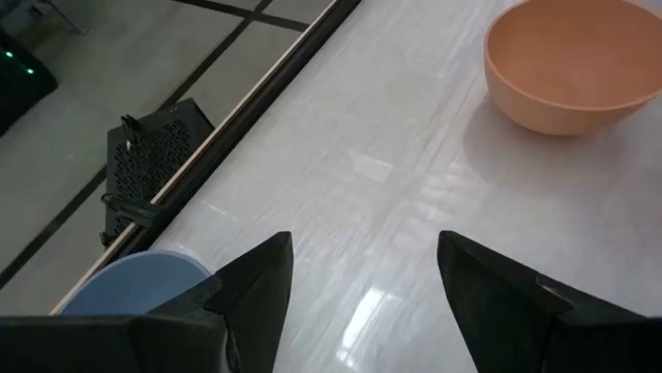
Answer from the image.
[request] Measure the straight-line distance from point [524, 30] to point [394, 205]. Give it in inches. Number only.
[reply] 9.2
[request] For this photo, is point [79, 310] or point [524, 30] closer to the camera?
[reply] point [79, 310]
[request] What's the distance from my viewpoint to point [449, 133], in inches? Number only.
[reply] 14.4
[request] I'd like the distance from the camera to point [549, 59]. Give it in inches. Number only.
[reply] 14.3
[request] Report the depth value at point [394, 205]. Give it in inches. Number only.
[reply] 13.2
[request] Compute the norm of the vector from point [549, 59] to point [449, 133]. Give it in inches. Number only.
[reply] 5.4
